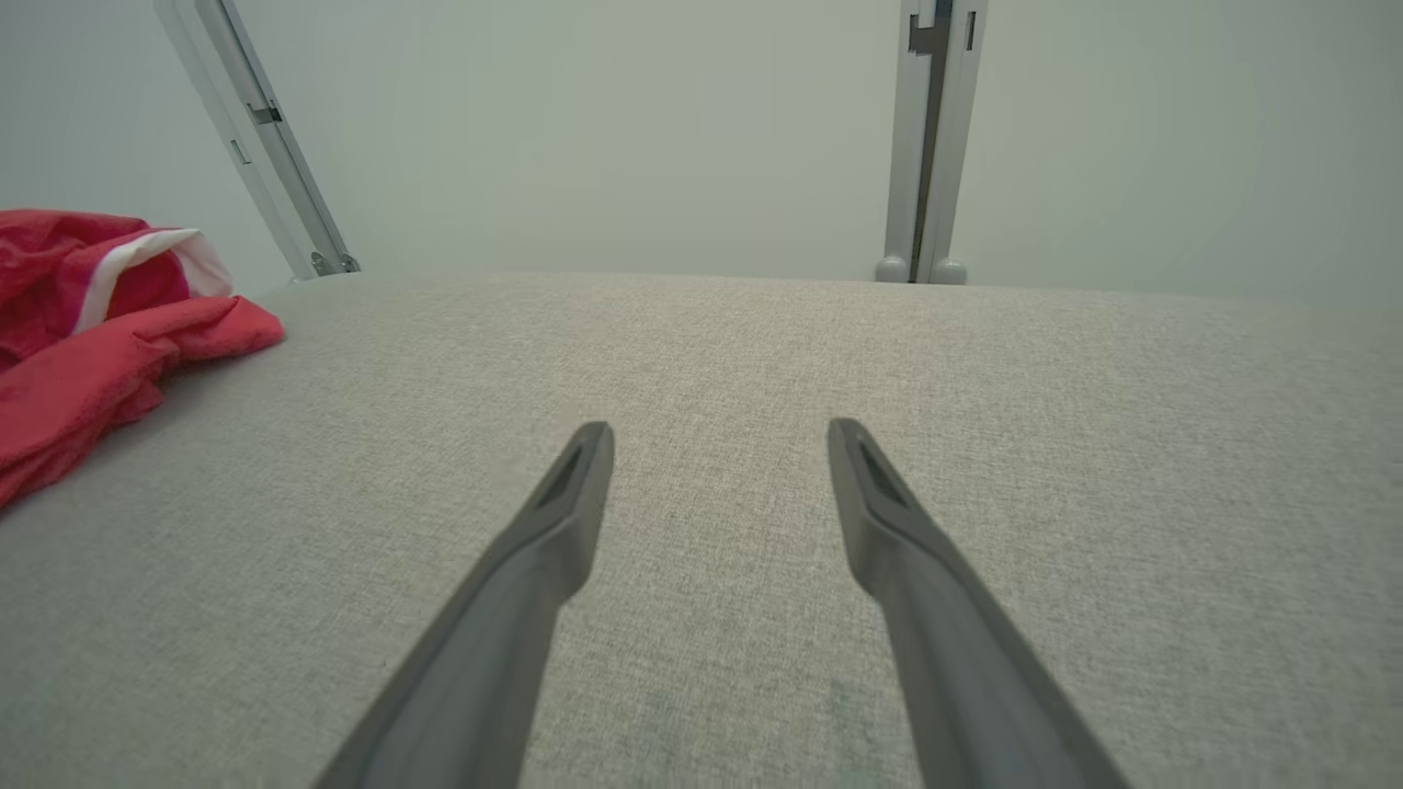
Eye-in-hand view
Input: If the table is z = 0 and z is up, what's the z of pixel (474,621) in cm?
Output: 9.3 centimetres
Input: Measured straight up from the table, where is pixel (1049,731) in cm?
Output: 8.8 centimetres
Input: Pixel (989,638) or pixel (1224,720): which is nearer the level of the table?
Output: Pixel (1224,720)
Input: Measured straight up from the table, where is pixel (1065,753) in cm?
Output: 8.9 centimetres
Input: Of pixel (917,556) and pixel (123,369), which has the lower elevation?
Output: Pixel (123,369)
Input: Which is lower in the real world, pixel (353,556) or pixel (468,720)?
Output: Pixel (353,556)
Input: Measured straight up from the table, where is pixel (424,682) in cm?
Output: 9.5 centimetres
